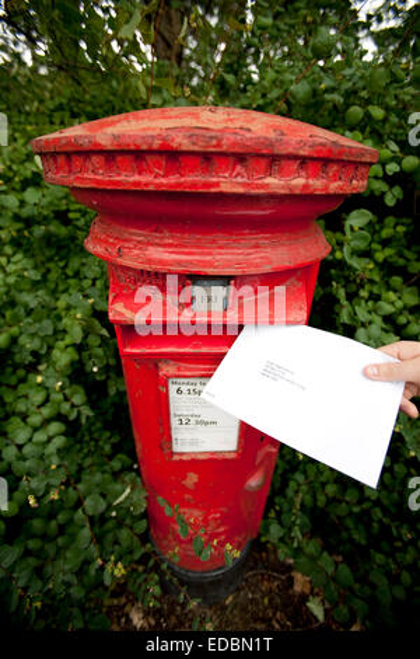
Prompt: Depth to the post box cap, please. In centimeters, please. Round it. Say it as you would aloud.
Response: fifty-three centimetres

Prompt: How long is the post box cap, measured along its longest visible side? In centimeters, please. Round it. Say it as you would aloud.
Response: fifty-one centimetres

